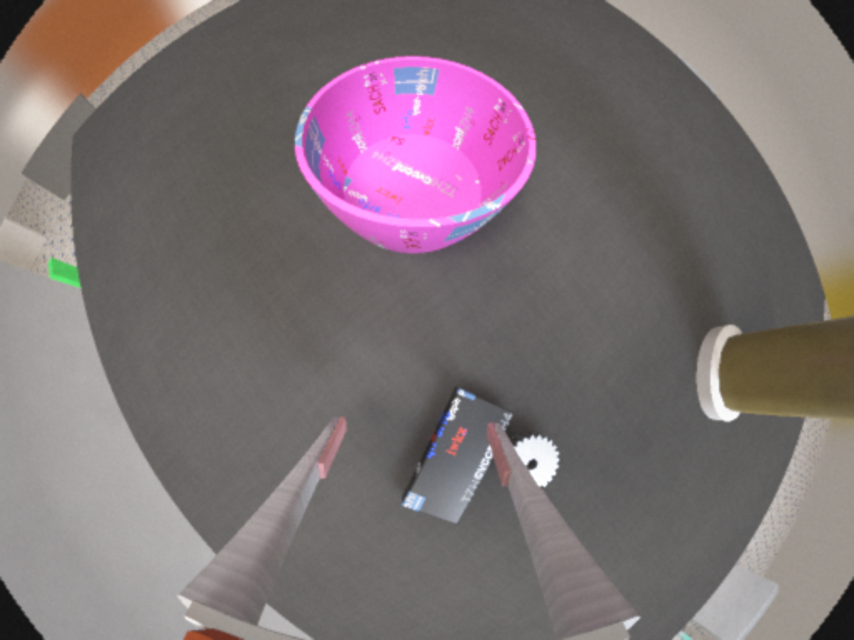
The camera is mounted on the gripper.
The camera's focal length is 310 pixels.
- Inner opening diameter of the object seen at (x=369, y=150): 119 mm
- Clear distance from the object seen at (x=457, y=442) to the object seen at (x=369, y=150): 80 mm
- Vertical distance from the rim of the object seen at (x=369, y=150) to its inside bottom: 63 mm
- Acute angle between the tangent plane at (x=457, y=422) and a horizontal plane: 0 degrees
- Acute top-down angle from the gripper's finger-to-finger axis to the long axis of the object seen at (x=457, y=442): 67 degrees
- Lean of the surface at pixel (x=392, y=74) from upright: 5 degrees
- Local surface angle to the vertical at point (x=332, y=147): 12 degrees
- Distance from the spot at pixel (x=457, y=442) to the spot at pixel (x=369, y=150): 204 mm
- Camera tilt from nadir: 9 degrees
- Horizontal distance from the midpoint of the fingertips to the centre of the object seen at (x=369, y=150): 151 mm
